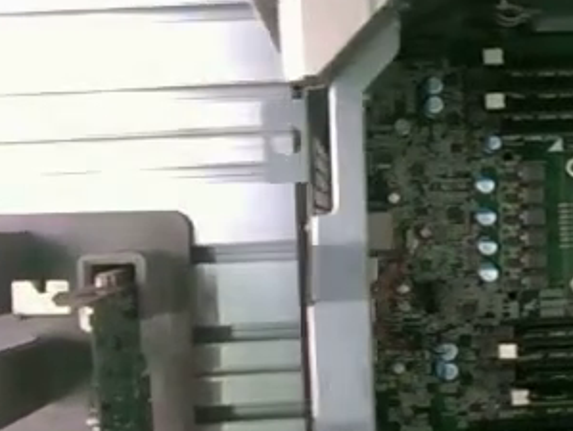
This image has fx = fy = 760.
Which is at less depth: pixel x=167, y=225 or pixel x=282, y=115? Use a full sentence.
In the depth comparison of pixel x=167, y=225 and pixel x=282, y=115, the closer one is pixel x=282, y=115.

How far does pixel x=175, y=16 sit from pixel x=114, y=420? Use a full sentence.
Measured in 3D, the distance from pixel x=114, y=420 to pixel x=175, y=16 is 19.6 cm.

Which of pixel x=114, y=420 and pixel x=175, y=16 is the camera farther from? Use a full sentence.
Between pixel x=114, y=420 and pixel x=175, y=16, the greater distance from the camera belongs to pixel x=175, y=16.

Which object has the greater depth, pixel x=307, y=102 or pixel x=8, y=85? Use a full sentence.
Given pixel x=307, y=102 and pixel x=8, y=85, the farther one from the lens is pixel x=8, y=85.

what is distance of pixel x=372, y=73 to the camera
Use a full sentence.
The distance between the lens and pixel x=372, y=73 is 22.2 cm.

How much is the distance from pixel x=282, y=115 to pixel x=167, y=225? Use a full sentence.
Pixel x=167, y=225 lies at a distance from pixel x=282, y=115 of about 17.0 cm.

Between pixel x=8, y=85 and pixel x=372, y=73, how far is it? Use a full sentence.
As the crow flies, pixel x=372, y=73 to pixel x=8, y=85 is 23.8 cm.

